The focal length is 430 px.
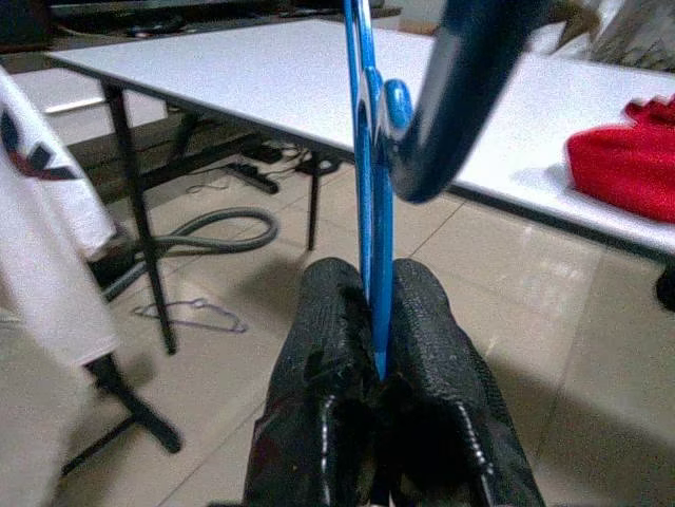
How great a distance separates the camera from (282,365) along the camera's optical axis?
64 millimetres

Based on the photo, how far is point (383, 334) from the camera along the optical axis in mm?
69

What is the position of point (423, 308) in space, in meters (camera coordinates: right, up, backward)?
(0.014, -0.009, -0.069)

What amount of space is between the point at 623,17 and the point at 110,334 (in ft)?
5.264

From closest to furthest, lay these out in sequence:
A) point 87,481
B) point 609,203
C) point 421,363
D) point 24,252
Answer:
1. point 421,363
2. point 609,203
3. point 24,252
4. point 87,481

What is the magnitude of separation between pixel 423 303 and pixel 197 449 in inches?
36.79

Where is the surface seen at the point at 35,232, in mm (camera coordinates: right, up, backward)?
(-400, 23, -564)

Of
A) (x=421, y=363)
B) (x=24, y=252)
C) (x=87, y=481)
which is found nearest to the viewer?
(x=421, y=363)

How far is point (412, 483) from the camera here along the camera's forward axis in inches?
2.41

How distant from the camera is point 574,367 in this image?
104.9cm

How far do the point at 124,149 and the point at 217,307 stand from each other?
54.9 centimetres

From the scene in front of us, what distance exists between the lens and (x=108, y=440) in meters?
0.861

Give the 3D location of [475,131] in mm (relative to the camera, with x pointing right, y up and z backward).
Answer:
(20, 17, -63)

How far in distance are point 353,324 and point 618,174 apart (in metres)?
0.316

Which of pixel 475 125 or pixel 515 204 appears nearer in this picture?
pixel 475 125

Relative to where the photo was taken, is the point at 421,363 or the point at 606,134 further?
the point at 606,134

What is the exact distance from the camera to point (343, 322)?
0.066 metres

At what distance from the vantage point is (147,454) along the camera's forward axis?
2.812ft

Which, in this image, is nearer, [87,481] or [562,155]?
[562,155]

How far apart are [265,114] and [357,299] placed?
0.401 m

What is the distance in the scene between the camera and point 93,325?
2.243 feet

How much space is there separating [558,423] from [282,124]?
2.896 feet

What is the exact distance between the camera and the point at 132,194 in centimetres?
80.8
